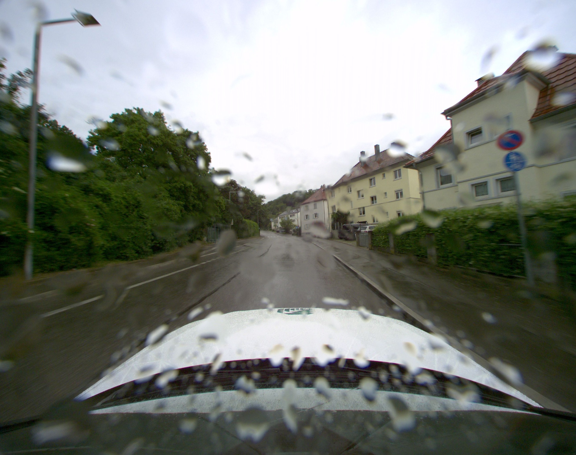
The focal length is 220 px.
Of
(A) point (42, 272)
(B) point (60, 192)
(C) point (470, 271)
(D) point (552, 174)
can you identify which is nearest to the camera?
(C) point (470, 271)

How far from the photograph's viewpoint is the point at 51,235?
7.22 m

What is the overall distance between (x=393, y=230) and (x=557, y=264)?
6.62 m

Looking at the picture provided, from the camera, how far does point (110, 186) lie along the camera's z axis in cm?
1028

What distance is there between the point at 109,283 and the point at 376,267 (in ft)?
28.1

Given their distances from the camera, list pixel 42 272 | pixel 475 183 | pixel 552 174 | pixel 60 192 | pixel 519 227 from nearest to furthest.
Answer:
1. pixel 519 227
2. pixel 42 272
3. pixel 60 192
4. pixel 552 174
5. pixel 475 183

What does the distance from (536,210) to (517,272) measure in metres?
1.30

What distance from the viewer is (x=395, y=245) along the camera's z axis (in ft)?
33.6

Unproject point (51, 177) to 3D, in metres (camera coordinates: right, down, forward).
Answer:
(-9.35, -1.88, 8.38)

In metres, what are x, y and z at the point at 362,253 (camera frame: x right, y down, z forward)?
(3.73, 1.43, 11.44)

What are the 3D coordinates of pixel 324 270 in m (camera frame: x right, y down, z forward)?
(1.16, 1.59, 7.78)

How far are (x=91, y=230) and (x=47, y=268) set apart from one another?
1627mm

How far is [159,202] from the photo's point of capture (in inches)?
504

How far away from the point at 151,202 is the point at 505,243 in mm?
14879

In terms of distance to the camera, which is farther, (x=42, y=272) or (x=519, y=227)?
(x=42, y=272)

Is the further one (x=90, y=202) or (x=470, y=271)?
(x=90, y=202)

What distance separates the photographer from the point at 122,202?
34.3 ft

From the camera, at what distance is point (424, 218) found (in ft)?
25.4

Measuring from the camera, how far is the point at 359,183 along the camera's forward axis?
34.6 m

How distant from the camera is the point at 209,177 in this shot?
60.6 feet

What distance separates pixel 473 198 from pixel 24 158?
18746 mm

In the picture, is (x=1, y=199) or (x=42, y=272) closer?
(x=1, y=199)

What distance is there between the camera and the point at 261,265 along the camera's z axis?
9381 mm
